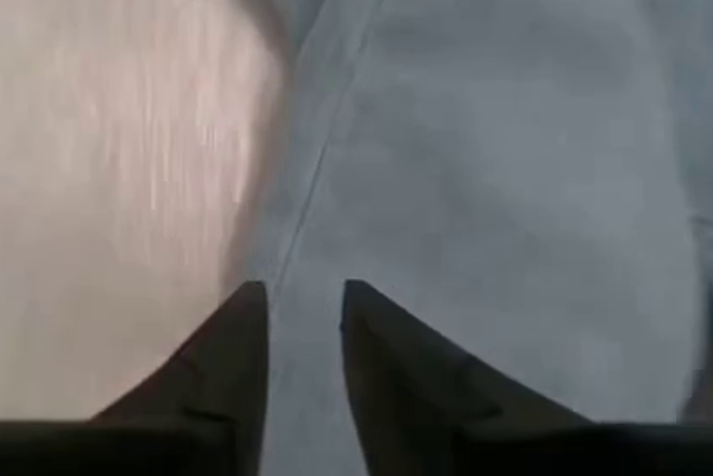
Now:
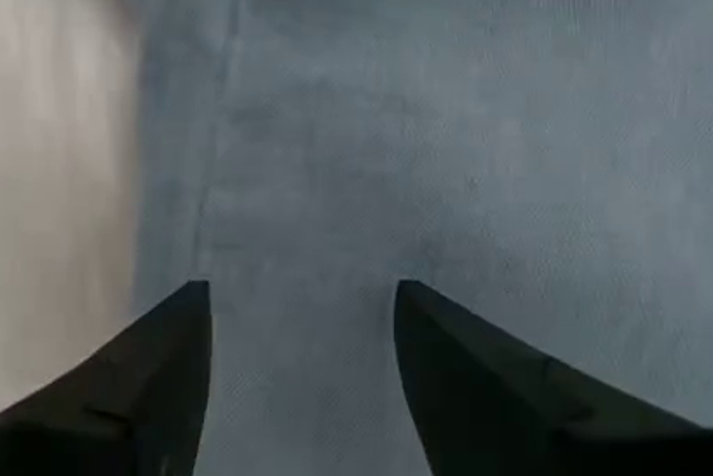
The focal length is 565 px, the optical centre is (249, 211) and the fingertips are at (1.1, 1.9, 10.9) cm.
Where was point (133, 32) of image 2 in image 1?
[283, 55]
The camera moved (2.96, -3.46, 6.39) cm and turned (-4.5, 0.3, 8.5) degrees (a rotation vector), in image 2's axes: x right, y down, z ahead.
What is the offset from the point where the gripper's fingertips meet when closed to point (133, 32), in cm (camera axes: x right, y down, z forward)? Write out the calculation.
In image 1: (283, 55)
Lens distortion: small
Corrected for the turn = (283, 55) rotated by (4.5, -0.3, -8.5) degrees = (254, 3)
Disparity in x = 254 − 133 = 121 px
Pixels from centre = 254 − 249 = 5 px
Depth = (focal length × move right − pixels from centre × move ahead) / disparity = (565 × 2.96 − 5 × 6.39) / 121 = (1672.4 − 31.95) / 121 = 1640.45 / 121 = 13.6 cm
Right of the camera = (x − centre x) × depth / focal length = (133 − 249) × 13.6 / 565 = -2.8 cm
Down from the camera = (y − centre y) × depth / focal length = (32 − 211) × 13.6 / 565 = -4.3 cm
Offset = (right, down, depth) − fingertips = (-2.8, -4.3, 13.6) − (1.1, 1.9, 10.9) = (-3.9, -6.2, 2.7) cm
Between the fingers? no
